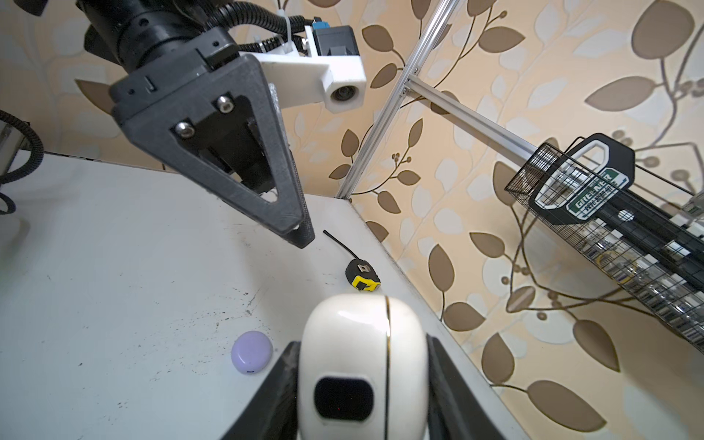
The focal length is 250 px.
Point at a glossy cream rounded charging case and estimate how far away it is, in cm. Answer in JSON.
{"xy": [361, 343], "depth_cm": 8.2}
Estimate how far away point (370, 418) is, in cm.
7.4
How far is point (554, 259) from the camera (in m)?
0.501
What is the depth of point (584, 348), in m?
0.460
